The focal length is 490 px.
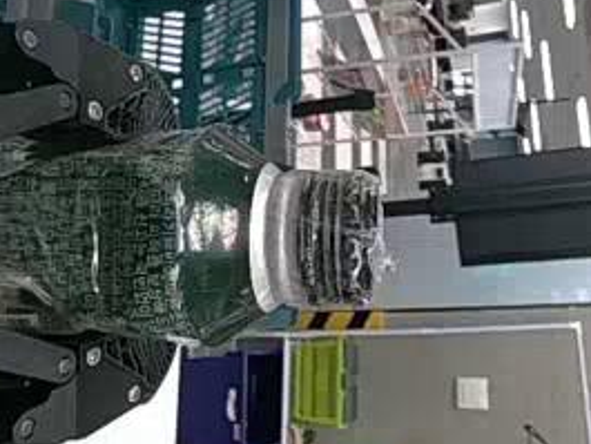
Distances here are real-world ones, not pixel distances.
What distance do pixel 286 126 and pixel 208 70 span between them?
0.136 meters

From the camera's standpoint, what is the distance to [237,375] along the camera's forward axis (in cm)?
175.8

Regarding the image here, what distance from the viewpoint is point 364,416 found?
2081 millimetres

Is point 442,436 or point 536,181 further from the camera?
point 442,436

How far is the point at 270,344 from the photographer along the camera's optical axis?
7.224ft

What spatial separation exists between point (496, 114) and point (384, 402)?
4.731ft

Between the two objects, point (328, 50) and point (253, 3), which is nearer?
point (253, 3)

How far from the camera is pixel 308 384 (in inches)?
75.40

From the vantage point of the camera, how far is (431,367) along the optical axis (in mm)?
2018

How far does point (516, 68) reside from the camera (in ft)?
6.004

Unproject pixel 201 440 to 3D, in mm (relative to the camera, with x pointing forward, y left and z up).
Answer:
(1734, 325, -770)

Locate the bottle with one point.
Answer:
(134,233)

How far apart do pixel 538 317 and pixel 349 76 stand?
4.294 feet

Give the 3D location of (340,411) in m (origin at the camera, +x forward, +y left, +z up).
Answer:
(1.843, -0.174, -0.730)

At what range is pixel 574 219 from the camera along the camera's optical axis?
1308 mm

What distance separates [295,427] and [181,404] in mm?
448

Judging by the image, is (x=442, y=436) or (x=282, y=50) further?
(x=442, y=436)

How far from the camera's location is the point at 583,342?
180.6cm
